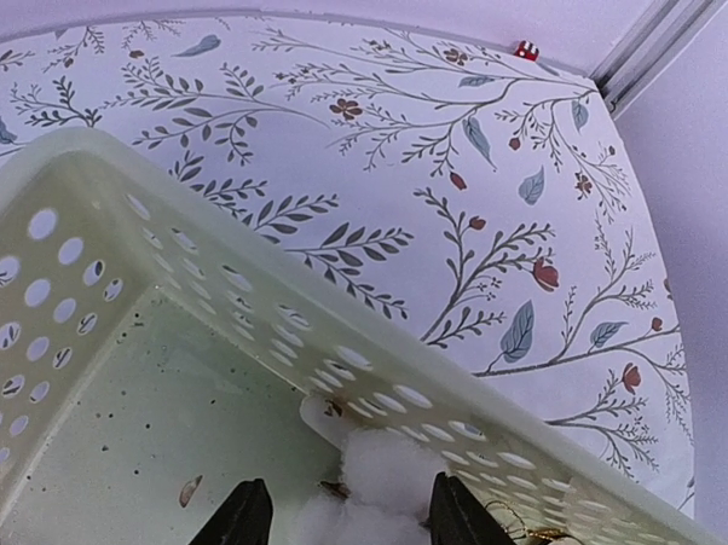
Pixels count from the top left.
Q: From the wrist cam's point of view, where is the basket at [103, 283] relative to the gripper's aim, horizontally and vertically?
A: 7.7 centimeters left, 3.9 centimeters up
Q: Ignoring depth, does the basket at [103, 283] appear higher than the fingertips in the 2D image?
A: yes
